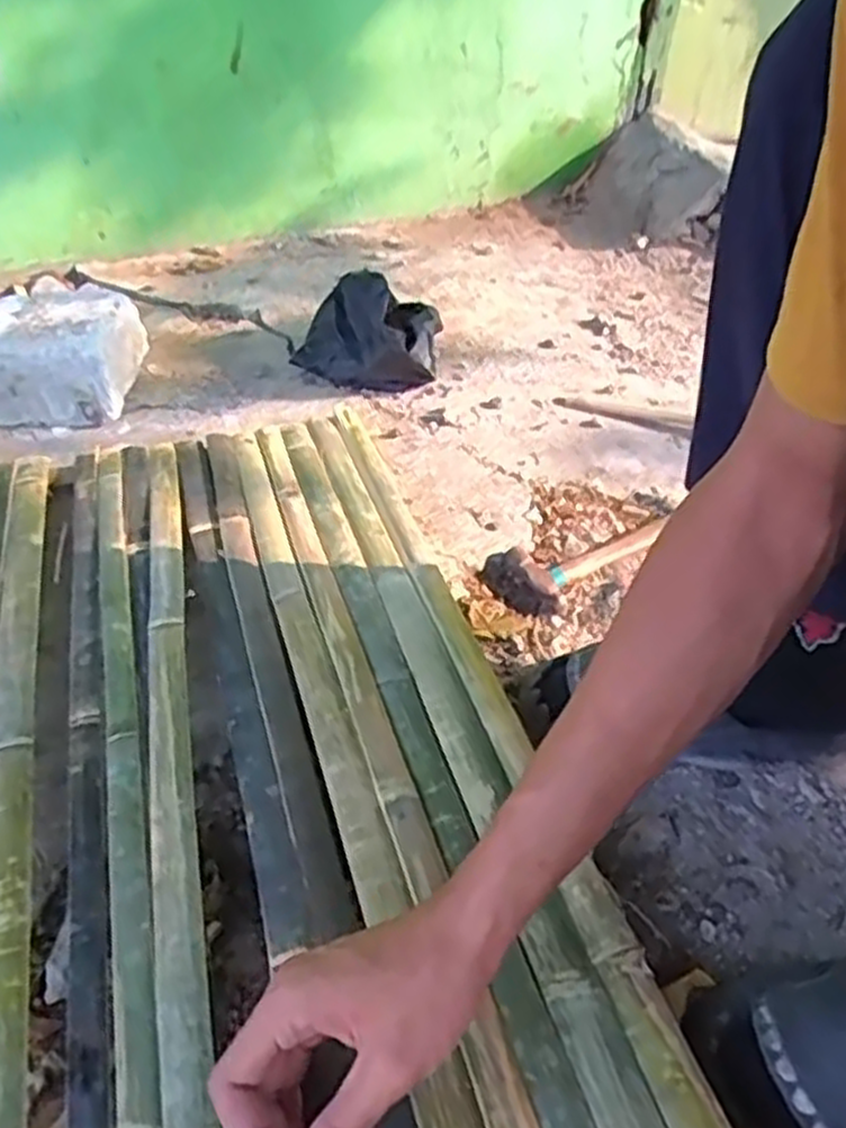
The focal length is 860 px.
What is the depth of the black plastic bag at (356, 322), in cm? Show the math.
Edges: (317, 309), (435, 378)
Real size ≈ 17.5 cm
Size in pixels = √((435 - 317)² + (378 - 309)²) = 137 px
Depth = focal length · real size / size in pixels = 860 · 17.5 / 137 = 109.9 cm
